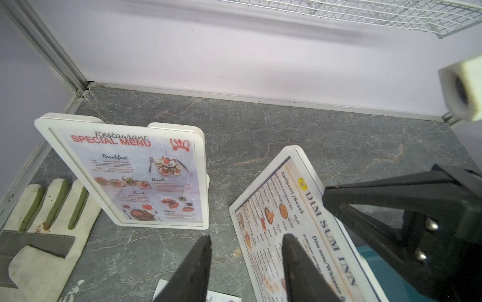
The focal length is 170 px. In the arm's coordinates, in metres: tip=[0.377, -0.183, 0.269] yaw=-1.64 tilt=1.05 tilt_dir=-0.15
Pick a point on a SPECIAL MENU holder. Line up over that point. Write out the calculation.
SPECIAL MENU holder: at (47, 120)
Going straight down, the gripper lands at: (223, 259)
Gap right in the picture ≈ -0.192 m
Gap up in the picture ≈ 0.107 m
Picture right, in the arm's axes = (cos(yaw), sin(yaw)) = (cos(-1.64), sin(-1.64)) = (-0.069, -0.998)
Picture up, in the arm's axes = (-sin(yaw), cos(yaw)) = (0.998, -0.069)
Move = gap right * picture right + gap up * picture up = -0.192 * (-0.069, -0.998) + 0.107 * (0.998, -0.069) = (0.120, 0.184) m
Goal = tip + move = (0.377, -0.183) + (0.120, 0.184) = (0.497, 0.001) m
Length of the move = sqrt(0.120^2 + 0.184^2) = 0.220 m
Lined up to begin with (within 0.02 m)? 0.220 >= 0.02, so no
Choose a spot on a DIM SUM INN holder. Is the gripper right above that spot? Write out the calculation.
DIM SUM INN holder: at (297, 153)
Going straight down, the gripper lands at: (223, 259)
Gap right in the picture ≈ 0.062 m
Gap up in the picture ≈ 0.084 m
Picture right, in the arm's axes = (cos(yaw), sin(yaw)) = (cos(-1.64), sin(-1.64)) = (-0.069, -0.998)
Picture up, in the arm's axes = (-sin(yaw), cos(yaw)) = (0.998, -0.069)
Move = gap right * picture right + gap up * picture up = 0.062 * (-0.069, -0.998) + 0.084 * (0.998, -0.069) = (0.080, -0.068) m
Goal = tip + move = (0.377, -0.183) + (0.080, -0.068) = (0.457, -0.251) m
Length of the move = sqrt(0.080^2 + (-0.068)^2) = 0.105 m
Lined up (within 0.02 m)? 0.105 >= 0.02, so no
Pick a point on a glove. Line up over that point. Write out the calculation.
Glove: at (44, 269)
Going straight down, the gripper lands at: (223, 259)
Gap right in the picture ≈ -0.285 m
Gap up in the picture ≈ -0.012 m
Picture right, in the arm's axes = (cos(yaw), sin(yaw)) = (cos(-1.64), sin(-1.64)) = (-0.069, -0.998)
Picture up, in the arm's axes = (-sin(yaw), cos(yaw)) = (0.998, -0.069)
Move = gap right * picture right + gap up * picture up = -0.285 * (-0.069, -0.998) + (-0.012) * (0.998, -0.069) = (0.008, 0.285) m
Goal = tip + move = (0.377, -0.183) + (0.008, 0.285) = (0.385, 0.102) m
Length of the move = sqrt(0.008^2 + 0.285^2) = 0.285 m
Lined up to begin with (within 0.02 m)? 0.285 >= 0.02, so no
